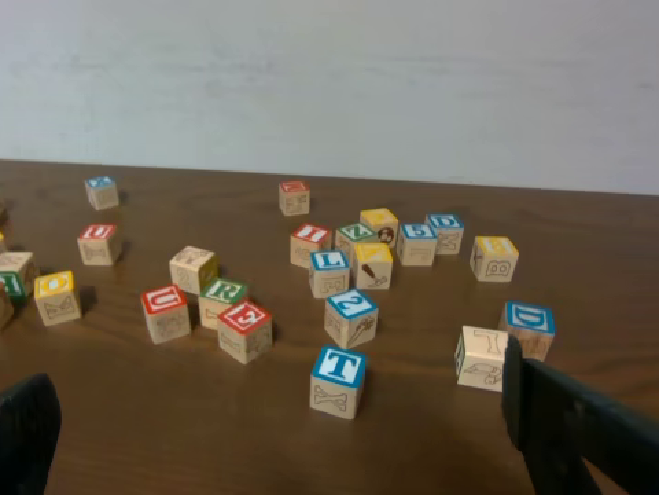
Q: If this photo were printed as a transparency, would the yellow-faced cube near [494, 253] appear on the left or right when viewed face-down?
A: left
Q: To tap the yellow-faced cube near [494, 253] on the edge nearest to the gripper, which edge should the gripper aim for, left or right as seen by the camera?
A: left
